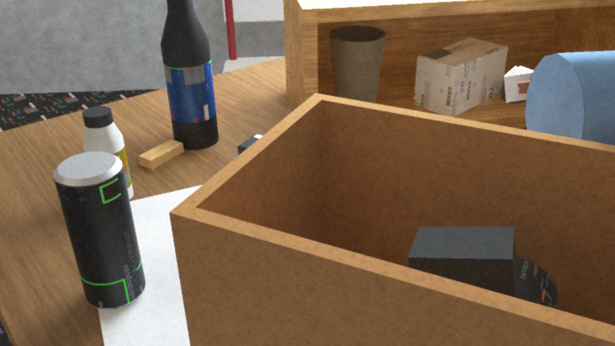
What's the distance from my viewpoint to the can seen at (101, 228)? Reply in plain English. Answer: The image puts the can seen at (101, 228) at a depth of 47.3 cm.
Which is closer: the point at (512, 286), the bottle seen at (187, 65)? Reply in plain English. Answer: Out of the point at (512, 286) and the bottle seen at (187, 65), closest to the camera is the point at (512, 286).
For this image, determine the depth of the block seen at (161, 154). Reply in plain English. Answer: The range from the camera to the block seen at (161, 154) is 74.3 cm.
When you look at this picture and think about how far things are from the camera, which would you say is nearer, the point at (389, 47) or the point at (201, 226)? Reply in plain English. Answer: Looking at the point at (389, 47) and the point at (201, 226), the camera sits closer to the point at (201, 226).
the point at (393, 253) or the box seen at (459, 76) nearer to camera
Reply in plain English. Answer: Checking the point at (393, 253) against the box seen at (459, 76), the one with less depth is the point at (393, 253).
